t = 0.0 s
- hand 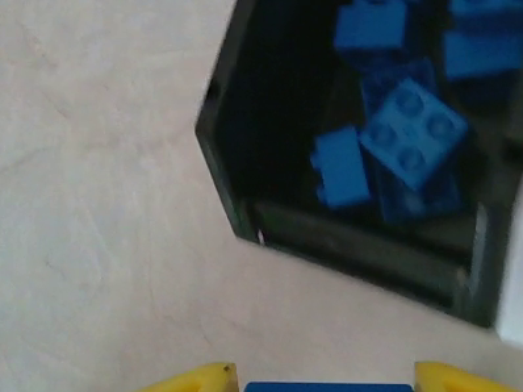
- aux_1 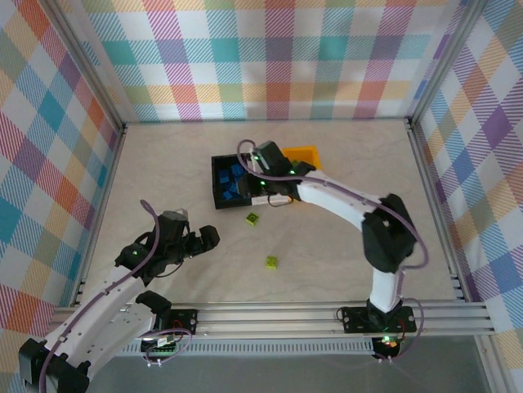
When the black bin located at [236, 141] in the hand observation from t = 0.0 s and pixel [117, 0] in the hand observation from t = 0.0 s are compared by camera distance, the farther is pixel [117, 0] in the hand observation from t = 0.0 s.
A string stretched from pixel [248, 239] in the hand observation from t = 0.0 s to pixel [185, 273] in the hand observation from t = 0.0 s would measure 72 millimetres.
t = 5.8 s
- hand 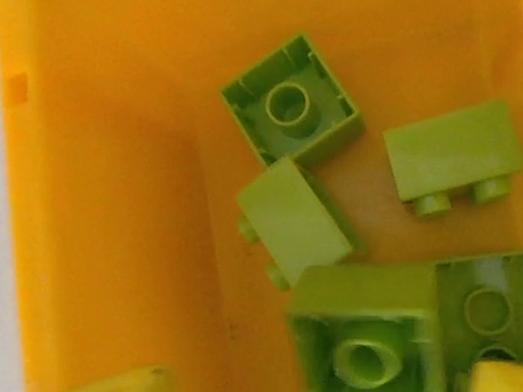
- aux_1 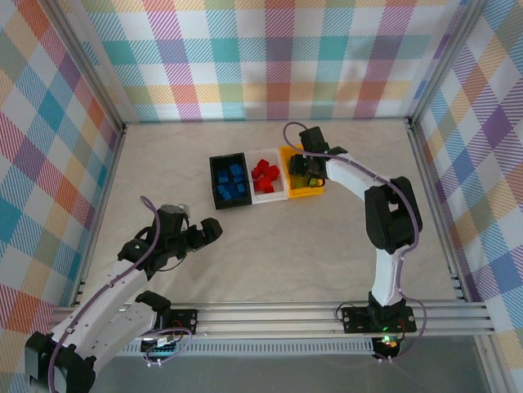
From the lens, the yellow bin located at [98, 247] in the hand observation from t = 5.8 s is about 117 millimetres away.
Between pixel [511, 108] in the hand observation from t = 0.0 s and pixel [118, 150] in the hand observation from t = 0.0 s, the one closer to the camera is pixel [511, 108] in the hand observation from t = 0.0 s.
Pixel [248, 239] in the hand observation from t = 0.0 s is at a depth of 238 millimetres.
